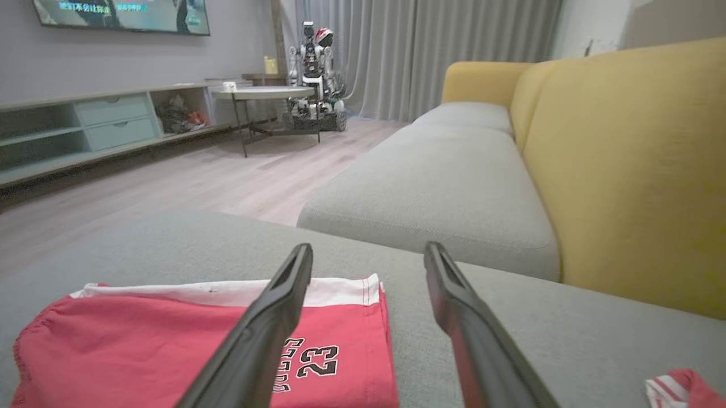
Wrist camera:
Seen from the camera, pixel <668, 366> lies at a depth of 252 millimetres.
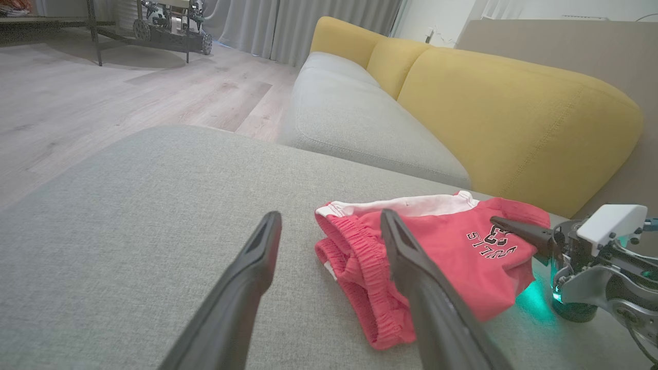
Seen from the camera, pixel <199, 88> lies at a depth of 1649 millimetres.
